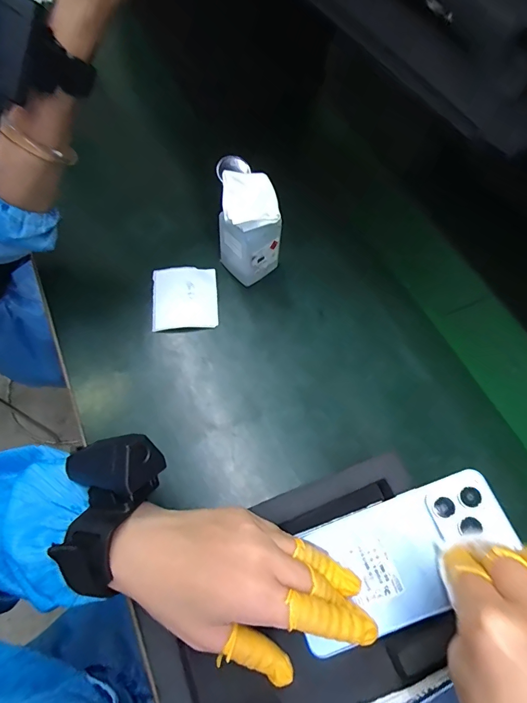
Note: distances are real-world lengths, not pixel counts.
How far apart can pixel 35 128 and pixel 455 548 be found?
1.530 feet

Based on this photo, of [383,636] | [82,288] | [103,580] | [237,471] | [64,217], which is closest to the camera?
[103,580]

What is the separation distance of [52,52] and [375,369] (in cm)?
39.1

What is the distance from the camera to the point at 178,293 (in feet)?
1.458

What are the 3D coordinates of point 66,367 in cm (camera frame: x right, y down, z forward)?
(-21.4, 1.7, 43.1)

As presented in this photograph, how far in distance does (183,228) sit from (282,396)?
29.2 cm

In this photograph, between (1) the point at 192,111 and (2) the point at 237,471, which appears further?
(1) the point at 192,111

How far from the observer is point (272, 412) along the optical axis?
0.401 m

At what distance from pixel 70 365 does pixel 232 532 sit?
11.03 inches

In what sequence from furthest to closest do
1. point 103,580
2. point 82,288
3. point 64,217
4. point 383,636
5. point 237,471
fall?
point 82,288, point 64,217, point 237,471, point 383,636, point 103,580

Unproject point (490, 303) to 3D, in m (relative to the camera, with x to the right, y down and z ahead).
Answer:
(0.272, -0.058, 0.473)

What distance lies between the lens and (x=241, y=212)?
37.4 centimetres

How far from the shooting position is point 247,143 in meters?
0.619

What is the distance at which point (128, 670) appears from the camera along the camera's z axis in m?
0.387

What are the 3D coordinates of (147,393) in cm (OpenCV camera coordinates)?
(-11.7, 4.3, 39.8)

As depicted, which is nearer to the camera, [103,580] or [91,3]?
[103,580]

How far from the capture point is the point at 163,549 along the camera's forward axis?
0.243m

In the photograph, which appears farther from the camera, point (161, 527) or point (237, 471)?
point (237, 471)

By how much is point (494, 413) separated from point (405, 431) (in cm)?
9.1

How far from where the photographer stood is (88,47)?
0.325 meters

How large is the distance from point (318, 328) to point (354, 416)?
0.106 metres

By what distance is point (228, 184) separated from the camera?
1.212 feet

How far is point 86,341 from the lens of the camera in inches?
17.60
